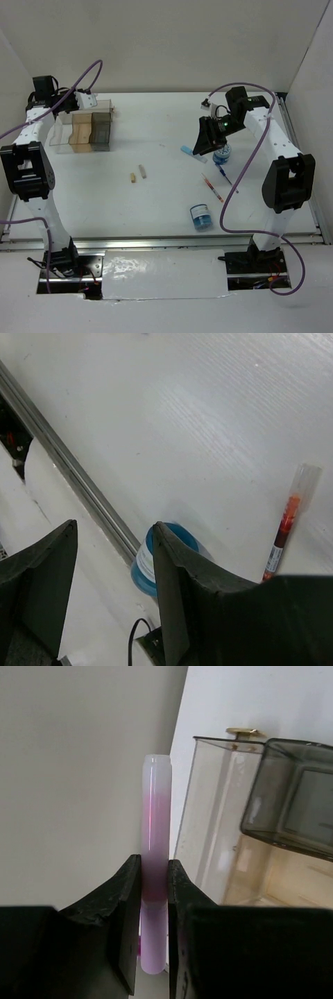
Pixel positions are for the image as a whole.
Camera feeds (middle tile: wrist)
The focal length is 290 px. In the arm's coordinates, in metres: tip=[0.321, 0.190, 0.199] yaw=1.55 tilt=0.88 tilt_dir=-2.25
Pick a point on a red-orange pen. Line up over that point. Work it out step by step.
Red-orange pen: at (285, 525)
Going straight down, the gripper lands at: (252, 460)
Offset right in the picture ≈ 0.041 m
Offset up in the picture ≈ -0.052 m
Picture right, in the arm's axes = (cos(yaw), sin(yaw)) = (cos(1.55), sin(1.55)) = (0.021, 1.000)
Picture up, in the arm's axes = (-sin(yaw), cos(yaw)) = (-1.000, 0.021)
Move = offset right × picture right + offset up × picture up = 0.041 × (0.021, 1.000) + (-0.052) × (-1.000, 0.021) = (0.053, 0.040) m
Target = tip + move = (0.321, 0.190) + (0.053, 0.040) = (0.374, 0.230) m
Distance to move = √(0.053² + 0.040²) = 0.066 m
Lined up before the move (within 0.02 m)? 0.066 ≥ 0.02, so no
